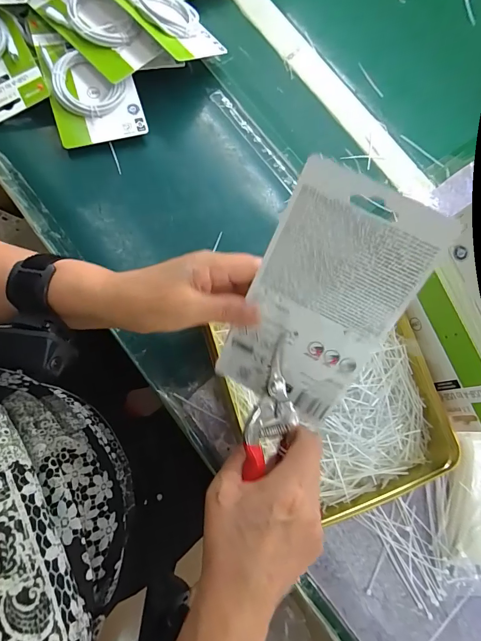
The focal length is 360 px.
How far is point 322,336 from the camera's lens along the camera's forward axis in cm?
26.2

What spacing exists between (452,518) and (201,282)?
353 mm

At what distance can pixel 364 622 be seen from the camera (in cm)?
34.5

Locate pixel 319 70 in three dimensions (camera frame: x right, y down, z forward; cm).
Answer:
(10.9, -34.4, 49.0)

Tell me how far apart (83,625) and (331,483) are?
0.745 feet

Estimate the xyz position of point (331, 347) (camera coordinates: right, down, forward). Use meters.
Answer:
(0.067, 0.020, 0.263)

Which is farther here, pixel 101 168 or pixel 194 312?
pixel 101 168

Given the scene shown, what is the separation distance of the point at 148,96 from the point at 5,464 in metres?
0.438

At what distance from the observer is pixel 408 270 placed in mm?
224

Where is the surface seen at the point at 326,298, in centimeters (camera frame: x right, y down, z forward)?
(6.0, -1.5, 24.9)

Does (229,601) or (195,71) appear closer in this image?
(229,601)

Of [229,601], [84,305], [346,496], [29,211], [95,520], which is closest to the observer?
[229,601]

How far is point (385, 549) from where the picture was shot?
36.3cm

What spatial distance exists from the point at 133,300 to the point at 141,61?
34.3 centimetres

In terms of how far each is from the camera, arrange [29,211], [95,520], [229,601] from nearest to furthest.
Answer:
1. [229,601]
2. [95,520]
3. [29,211]

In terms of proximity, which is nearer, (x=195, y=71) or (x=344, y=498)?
(x=344, y=498)

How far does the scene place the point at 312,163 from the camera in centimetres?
22.2

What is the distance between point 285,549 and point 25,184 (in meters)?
0.445

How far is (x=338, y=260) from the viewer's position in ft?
0.779

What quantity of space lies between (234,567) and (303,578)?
175mm

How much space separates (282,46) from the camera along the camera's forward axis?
49.9cm

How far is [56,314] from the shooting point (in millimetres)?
285

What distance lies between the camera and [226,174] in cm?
44.2
